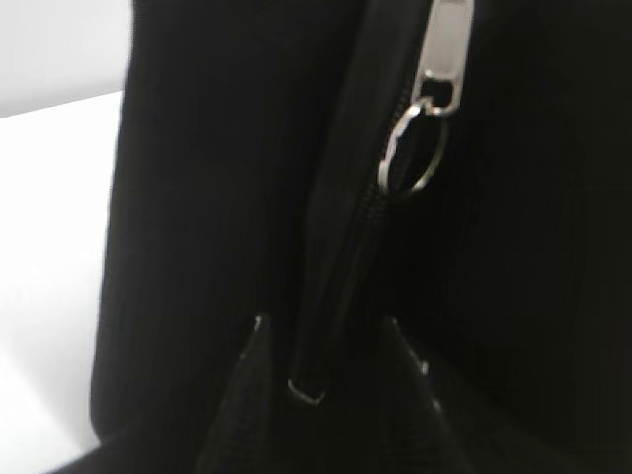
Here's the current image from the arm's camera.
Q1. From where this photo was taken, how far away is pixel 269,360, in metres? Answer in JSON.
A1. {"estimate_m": 0.111}

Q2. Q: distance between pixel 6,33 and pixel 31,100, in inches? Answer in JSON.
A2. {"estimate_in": 2.1}

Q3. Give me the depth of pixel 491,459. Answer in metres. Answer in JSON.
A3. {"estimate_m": 0.064}

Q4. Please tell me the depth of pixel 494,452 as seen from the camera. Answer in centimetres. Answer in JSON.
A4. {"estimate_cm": 6.6}

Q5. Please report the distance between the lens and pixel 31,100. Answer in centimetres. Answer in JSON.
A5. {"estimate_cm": 40.6}

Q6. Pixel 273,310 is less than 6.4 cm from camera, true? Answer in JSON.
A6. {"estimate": false}

